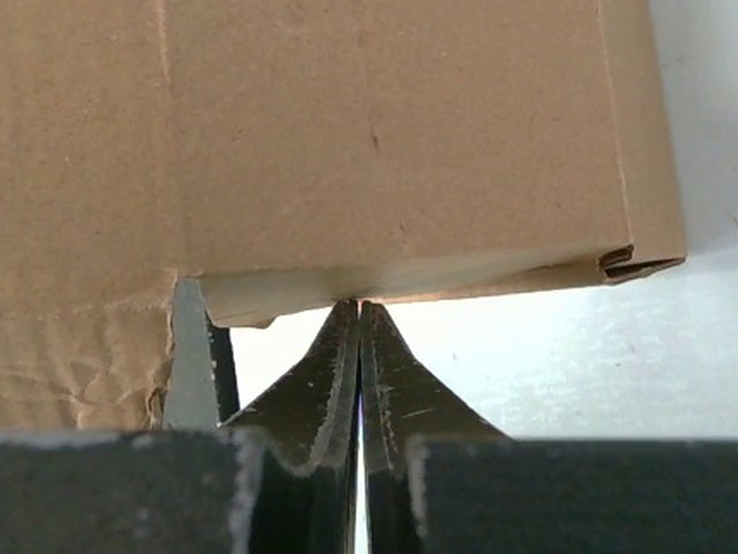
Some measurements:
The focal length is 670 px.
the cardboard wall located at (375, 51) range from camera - 10.9cm
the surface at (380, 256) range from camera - 10.7cm
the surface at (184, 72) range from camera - 9.4cm
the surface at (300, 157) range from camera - 10.1cm
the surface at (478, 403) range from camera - 23.4cm
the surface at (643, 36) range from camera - 16.9cm
